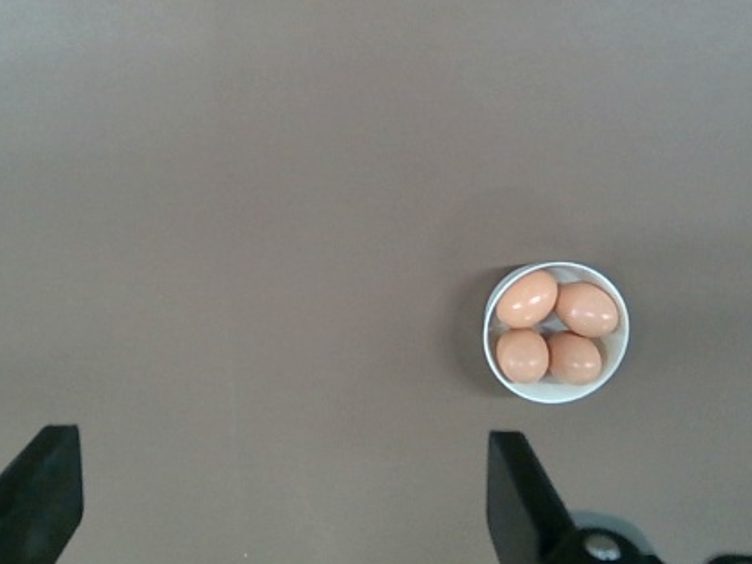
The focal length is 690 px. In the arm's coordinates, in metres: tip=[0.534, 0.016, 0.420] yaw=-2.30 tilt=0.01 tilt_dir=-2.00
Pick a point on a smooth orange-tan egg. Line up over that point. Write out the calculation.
Smooth orange-tan egg: pixel (529, 298)
Going straight down, the gripper lands at: (314, 207)
Gap right in the picture ≈ 0.174 m
Gap up in the picture ≈ -0.074 m
Picture right, in the arm's axes = (cos(yaw), sin(yaw)) = (cos(-2.30), sin(-2.30)) = (-0.666, -0.746)
Picture up, in the arm's axes = (-sin(yaw), cos(yaw)) = (0.746, -0.666)
Move = gap right × picture right + gap up × picture up = 0.174 × (-0.666, -0.746) + (-0.074) × (0.746, -0.666) = (-0.171, -0.081) m
Goal = tip + move = (0.534, 0.016) + (-0.171, -0.081) = (0.363, -0.065) m
Length of the move = √((-0.171)² + (-0.081)²) = 0.189 m
Lined up before moving (within 0.02 m)? 0.189 ≥ 0.02, so no
